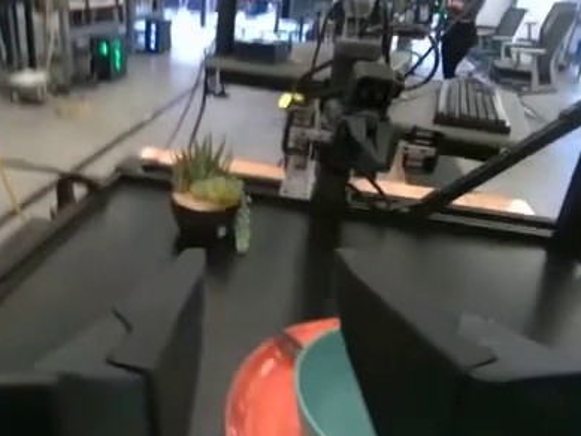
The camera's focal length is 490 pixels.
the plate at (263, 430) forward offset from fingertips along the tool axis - 20.1 centimetres.
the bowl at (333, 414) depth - 39.0 centimetres.
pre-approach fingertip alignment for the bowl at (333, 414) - 7.4 centimetres right, 24.9 centimetres down.
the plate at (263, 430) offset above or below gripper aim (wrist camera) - 25.9 centimetres down.
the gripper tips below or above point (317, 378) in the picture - Above.
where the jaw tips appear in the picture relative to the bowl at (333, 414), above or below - Above.
